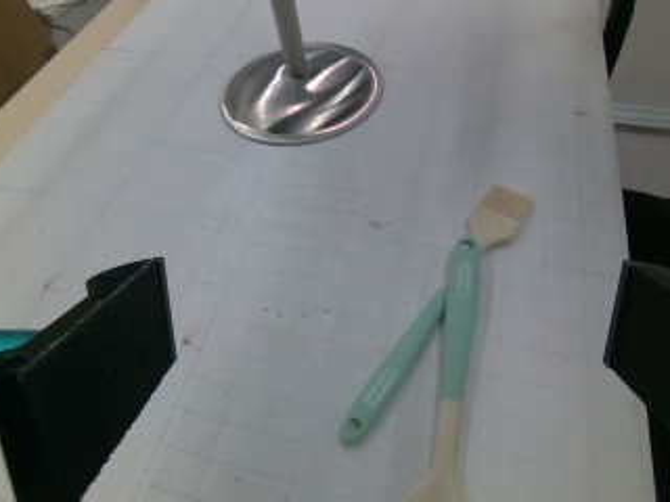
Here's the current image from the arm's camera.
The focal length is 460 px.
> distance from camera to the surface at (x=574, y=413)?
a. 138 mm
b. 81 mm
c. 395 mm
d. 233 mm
d.
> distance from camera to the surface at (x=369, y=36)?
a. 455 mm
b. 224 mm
a.
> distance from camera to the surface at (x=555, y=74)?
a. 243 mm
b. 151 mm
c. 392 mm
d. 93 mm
c.
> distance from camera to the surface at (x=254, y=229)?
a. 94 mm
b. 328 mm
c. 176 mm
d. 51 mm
b.
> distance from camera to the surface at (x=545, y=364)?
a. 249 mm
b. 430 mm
a.
